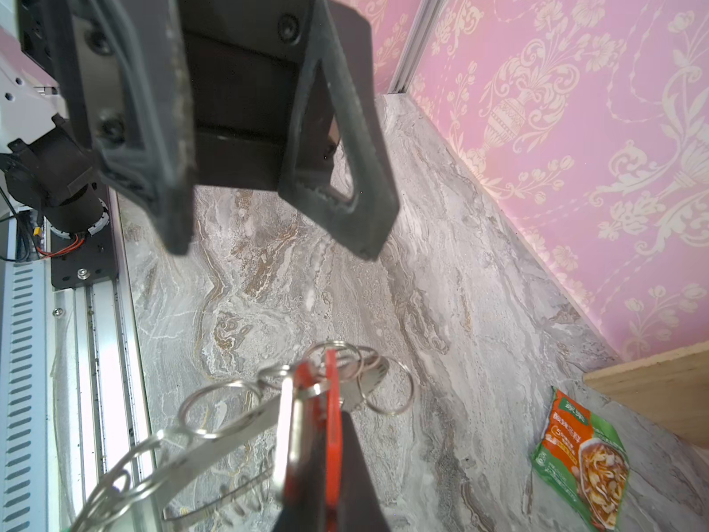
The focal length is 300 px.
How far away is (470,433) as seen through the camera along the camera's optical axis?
0.426 m

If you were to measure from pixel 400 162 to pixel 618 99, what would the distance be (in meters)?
0.362

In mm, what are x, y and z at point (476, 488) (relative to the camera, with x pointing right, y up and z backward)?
(150, -260, -394)

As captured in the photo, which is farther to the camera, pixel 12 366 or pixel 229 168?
pixel 12 366

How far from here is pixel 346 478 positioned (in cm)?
6.8

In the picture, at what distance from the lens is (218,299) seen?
406 mm

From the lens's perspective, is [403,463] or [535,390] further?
[535,390]

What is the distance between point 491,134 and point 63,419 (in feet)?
2.794

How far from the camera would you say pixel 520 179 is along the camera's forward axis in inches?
26.27

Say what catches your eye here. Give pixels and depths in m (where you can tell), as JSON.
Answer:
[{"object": "packet", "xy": [583, 455], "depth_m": 0.449}, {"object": "keyring", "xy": [224, 431]}, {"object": "red-tagged key", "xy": [333, 396], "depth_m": 0.085}]

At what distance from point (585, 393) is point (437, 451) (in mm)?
287

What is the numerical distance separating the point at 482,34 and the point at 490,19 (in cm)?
2.5

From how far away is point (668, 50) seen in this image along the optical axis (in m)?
0.453

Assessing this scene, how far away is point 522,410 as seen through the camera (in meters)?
0.467

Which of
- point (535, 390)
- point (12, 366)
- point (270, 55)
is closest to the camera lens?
point (270, 55)

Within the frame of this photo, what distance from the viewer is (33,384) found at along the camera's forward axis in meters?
0.301

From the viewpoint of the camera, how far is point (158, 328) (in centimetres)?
36.5

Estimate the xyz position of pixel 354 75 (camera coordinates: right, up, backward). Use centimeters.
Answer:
(0.0, 5.1, -8.4)
